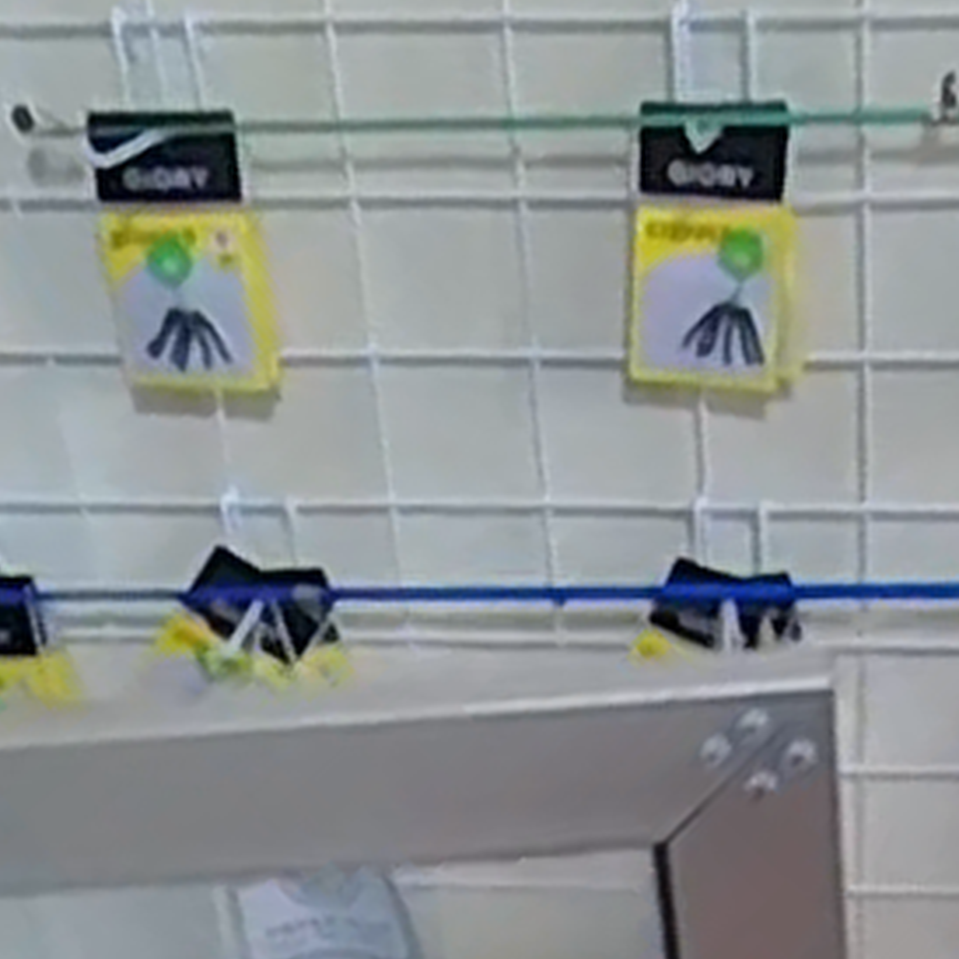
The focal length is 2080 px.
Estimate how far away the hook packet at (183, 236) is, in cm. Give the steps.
Opposite edges: (160, 111), (205, 395)
Real size ≈ 9.8 cm
Size in the image = √((205 - 160)² + (395 - 111)²) = 288 px
Distance = focal length × real size / size in the image = 2080 × 9.8 / 288 = 70.8 cm
